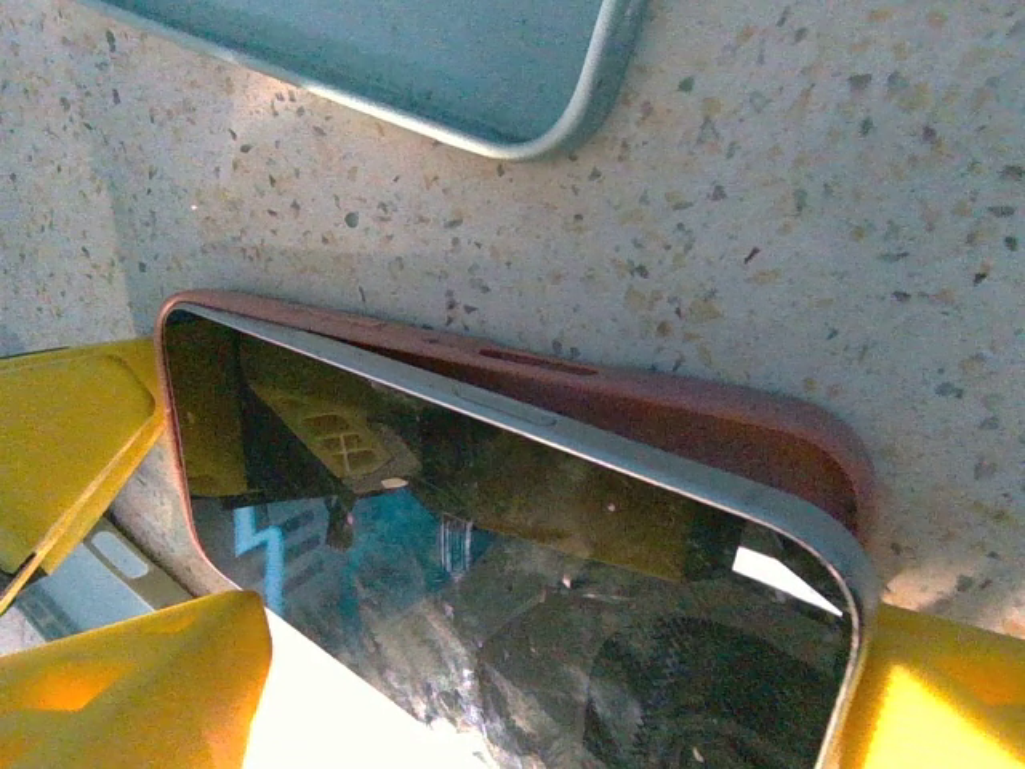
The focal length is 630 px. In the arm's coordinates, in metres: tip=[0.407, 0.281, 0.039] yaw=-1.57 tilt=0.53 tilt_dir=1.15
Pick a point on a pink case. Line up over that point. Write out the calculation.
Pink case: pixel (641, 409)
Going straight down, the gripper lands at: (535, 610)
Gap right in the image ≈ 0.012 m
Gap up in the image ≈ 0.031 m
Image right, in the arm's axes = (cos(yaw), sin(yaw)) = (cos(-1.57), sin(-1.57)) = (0.001, -1.000)
Image up, in the arm's axes = (-sin(yaw), cos(yaw)) = (1.000, 0.001)
Move = gap right × image right + gap up × image up = 0.012 × (0.001, -1.000) + 0.031 × (1.000, 0.001) = (0.031, -0.012) m
Target = tip + move = (0.407, 0.281) + (0.031, -0.012) = (0.438, 0.269) m
Length of the move = √(0.031² + (-0.012)²) = 0.033 m
Lined up before moving (within 0.02 m)? 0.033 ≥ 0.02, so no
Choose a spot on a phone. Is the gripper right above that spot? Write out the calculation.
Phone: pixel (479, 515)
Going straight down, the gripper lands at: (535, 610)
Gap right in the image ≈ -0.010 m
Gap up in the image ≈ 0.013 m
Image right, in the arm's axes = (cos(yaw), sin(yaw)) = (cos(-1.57), sin(-1.57)) = (0.001, -1.000)
Image up, in the arm's axes = (-sin(yaw), cos(yaw)) = (1.000, 0.001)
Move = gap right × image right + gap up × image up = -0.010 × (0.001, -1.000) + 0.013 × (1.000, 0.001) = (0.013, 0.010) m
Target = tip + move = (0.407, 0.281) + (0.013, 0.010) = (0.420, 0.291) m
Length of the move = √(0.013² + 0.010²) = 0.016 m
Lined up (within 0.02 m)? 0.016 < 0.02, so yes
